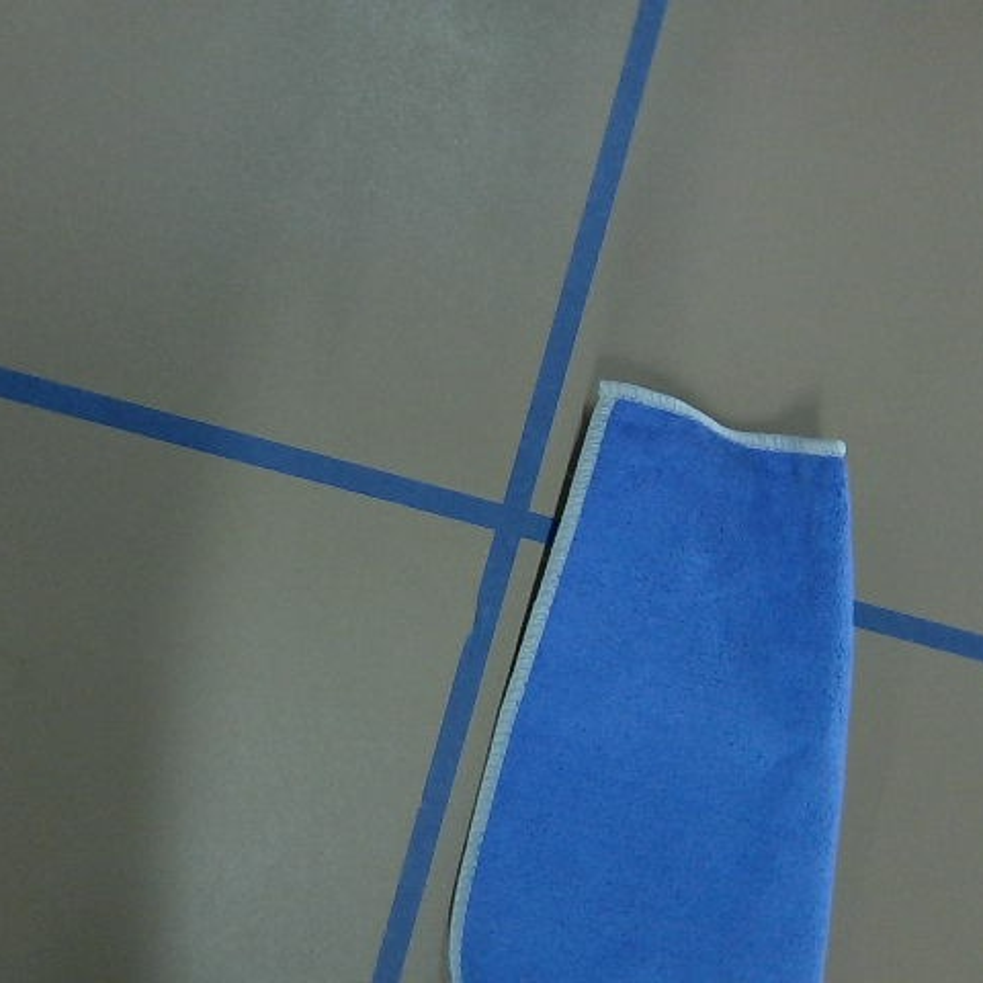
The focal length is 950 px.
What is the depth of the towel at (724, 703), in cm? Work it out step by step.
Actual size ≈ 13.3 cm
Endpoints: (511, 680), (847, 717)
Size in pixels = √((847 - 511)² + (717 - 680)²) = 338 px
Depth = focal length · actual size / size in pixels = 950 · 13.3 / 338 = 37.4 cm
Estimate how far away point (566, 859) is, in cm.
35.6
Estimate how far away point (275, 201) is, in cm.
33.5
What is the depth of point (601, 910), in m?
0.36
